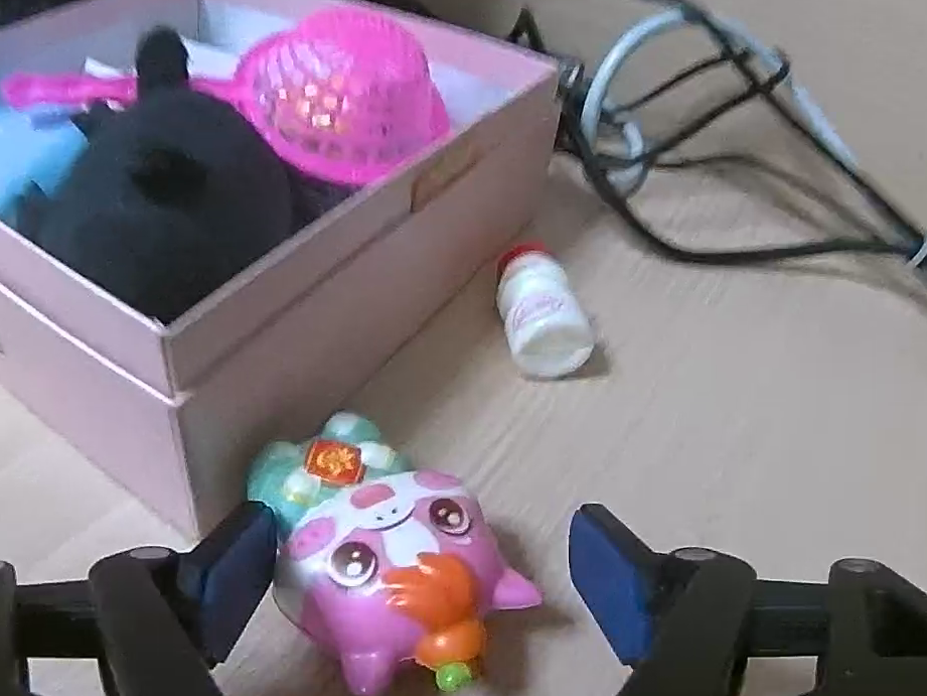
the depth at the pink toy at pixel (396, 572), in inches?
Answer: The camera is separated from the pink toy at pixel (396, 572) by 5.5 in.
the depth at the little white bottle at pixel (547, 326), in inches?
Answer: The camera is separated from the little white bottle at pixel (547, 326) by 8.7 in.
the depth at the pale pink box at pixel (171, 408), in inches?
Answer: The camera is separated from the pale pink box at pixel (171, 408) by 5.6 in.
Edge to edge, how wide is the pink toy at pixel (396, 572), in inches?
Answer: The width across the pink toy at pixel (396, 572) works out to 1.6 in.
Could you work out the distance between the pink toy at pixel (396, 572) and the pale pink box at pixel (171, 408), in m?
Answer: Taking depth into account, the pink toy at pixel (396, 572) and the pale pink box at pixel (171, 408) are 0.054 m apart.
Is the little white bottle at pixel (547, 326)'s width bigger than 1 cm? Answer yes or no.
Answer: yes
